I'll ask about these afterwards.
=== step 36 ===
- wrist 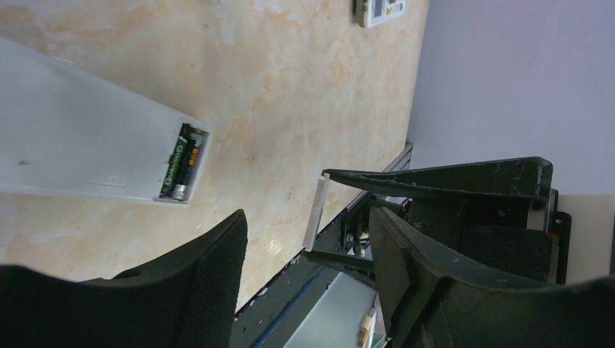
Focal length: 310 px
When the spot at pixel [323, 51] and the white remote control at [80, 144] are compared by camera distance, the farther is the spot at pixel [323, 51].
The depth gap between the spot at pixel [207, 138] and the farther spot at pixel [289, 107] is 96 mm.
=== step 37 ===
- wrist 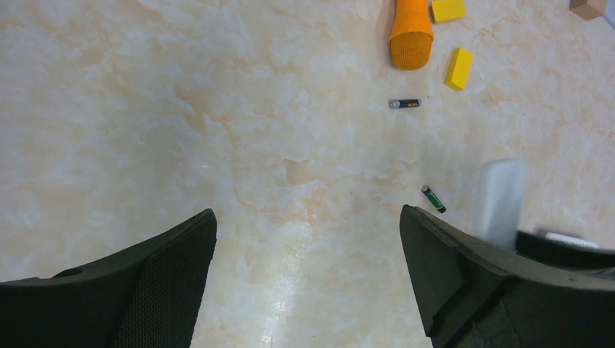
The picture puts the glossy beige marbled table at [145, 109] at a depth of 281 mm.
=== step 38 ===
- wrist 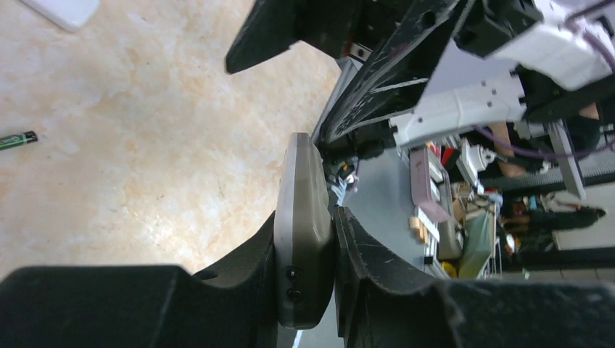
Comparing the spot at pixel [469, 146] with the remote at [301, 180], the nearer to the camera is the remote at [301, 180].
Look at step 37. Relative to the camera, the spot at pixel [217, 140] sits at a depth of 305 mm.
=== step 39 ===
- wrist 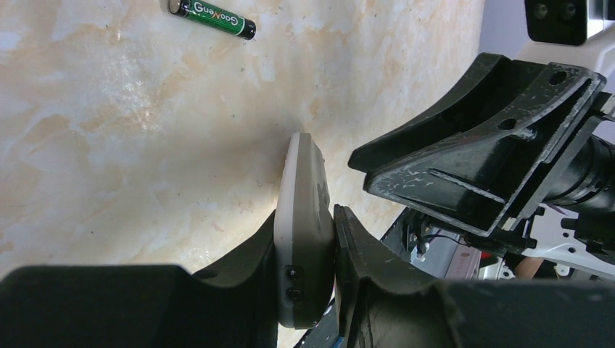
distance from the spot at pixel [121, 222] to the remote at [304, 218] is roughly 90 mm
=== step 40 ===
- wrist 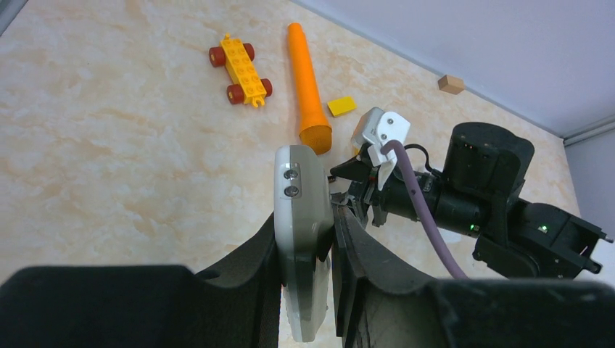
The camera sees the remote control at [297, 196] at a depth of 111 mm.
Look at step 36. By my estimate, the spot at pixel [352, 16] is 354 mm from the camera.
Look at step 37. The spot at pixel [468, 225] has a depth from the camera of 434 mm.
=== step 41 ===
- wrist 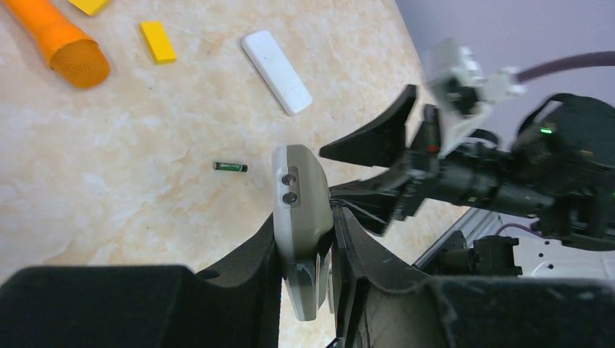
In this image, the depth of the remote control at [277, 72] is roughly 472 mm.
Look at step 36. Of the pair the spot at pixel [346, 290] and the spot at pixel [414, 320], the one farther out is the spot at pixel [346, 290].
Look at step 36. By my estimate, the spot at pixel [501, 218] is 184 mm from the camera.
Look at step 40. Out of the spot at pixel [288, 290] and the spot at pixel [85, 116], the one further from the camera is the spot at pixel [85, 116].
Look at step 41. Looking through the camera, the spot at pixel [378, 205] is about 280 mm away.
